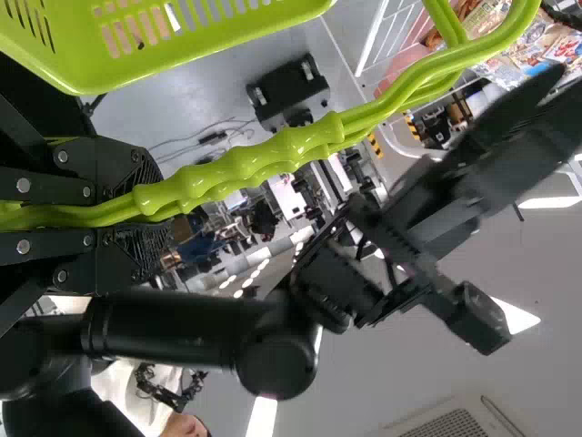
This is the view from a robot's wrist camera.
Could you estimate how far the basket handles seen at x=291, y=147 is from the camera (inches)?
6.0 in
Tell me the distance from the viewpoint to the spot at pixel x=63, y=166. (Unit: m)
0.147 m
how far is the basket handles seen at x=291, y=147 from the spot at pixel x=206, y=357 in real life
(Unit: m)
0.264 m
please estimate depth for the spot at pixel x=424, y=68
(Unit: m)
0.167 m
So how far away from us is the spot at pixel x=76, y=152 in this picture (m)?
0.154 m
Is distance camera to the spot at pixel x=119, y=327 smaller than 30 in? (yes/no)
yes
